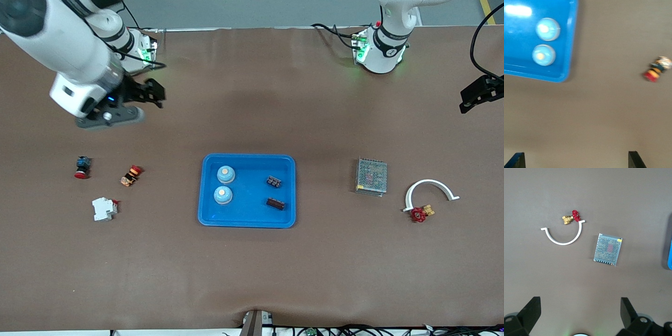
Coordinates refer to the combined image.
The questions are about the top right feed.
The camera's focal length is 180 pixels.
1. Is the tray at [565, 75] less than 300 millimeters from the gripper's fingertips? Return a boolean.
False
